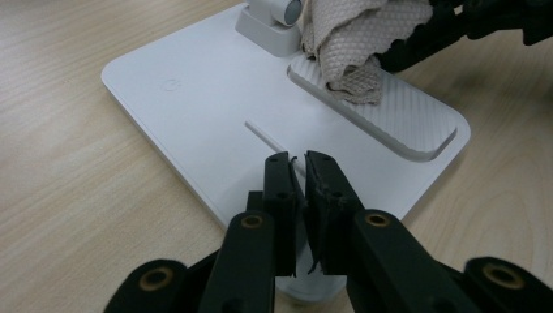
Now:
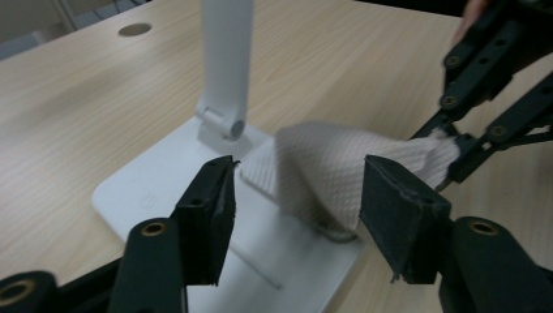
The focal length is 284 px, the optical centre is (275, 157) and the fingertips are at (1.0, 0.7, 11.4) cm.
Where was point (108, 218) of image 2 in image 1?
[121, 99]
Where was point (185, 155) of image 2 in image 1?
[219, 44]
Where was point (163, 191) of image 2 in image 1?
[189, 76]
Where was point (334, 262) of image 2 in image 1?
[411, 181]
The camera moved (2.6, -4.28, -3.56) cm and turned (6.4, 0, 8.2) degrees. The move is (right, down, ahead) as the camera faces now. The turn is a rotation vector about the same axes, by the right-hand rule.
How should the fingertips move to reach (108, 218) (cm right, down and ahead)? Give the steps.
Match in image 1: (121, 99)
Lens distortion: small
Without the rotation = (121, 99) rotated by (-6.4, 0, -8.2) degrees = (118, 153)
Shift in y = 153 - 218 = -65 px
Pixels from centre = 153 - 157 = -4 px
Depth = (focal length * move down - pixels from centre * move ahead) / shift = (284 * (-4.28) - (-4) * (-3.56)) / (-65) = (-1215.52 - 14.24) / (-65) = -1229.76 / (-65) = 18.9 cm
Right of the camera = (x - centre x) * depth / focal length = (108 - 275) * 18.9 / 284 = -11.1 cm
Down from the camera = (y - centre y) * depth / focal length = (218 - 157) * 18.9 / 284 = 4.1 cm
From the fingertips = (right, down, depth) - fingertips = (-11.1, 4.1, 18.9) - (1.0, 0.7, 11.4) = (-12.1, 3.4, 7.5) cm
Between the fingers? no
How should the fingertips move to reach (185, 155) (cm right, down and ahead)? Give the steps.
Match in image 1: (219, 44)
Lens distortion: small
Without the rotation = (219, 44) rotated by (-6.4, 0, -8.2) degrees = (208, 88)
Shift in y = 88 - 155 = -67 px
Pixels from centre = 88 - 157 = -69 px
Depth = (focal length * move down - pixels from centre * move ahead) / shift = (284 * (-4.28) - (-69) * (-3.56)) / (-67) = (-1215.52 - 245.64) / (-67) = -1461.16 / (-67) = 21.8 cm
Right of the camera = (x - centre x) * depth / focal length = (185 - 275) * 21.8 / 284 = -6.9 cm
Down from the camera = (y - centre y) * depth / focal length = (155 - 157) * 21.8 / 284 = -0.2 cm
From the fingertips = (right, down, depth) - fingertips = (-6.9, -0.2, 21.8) - (1.0, 0.7, 11.4) = (-7.9, -0.9, 10.4) cm
Between the fingers? no
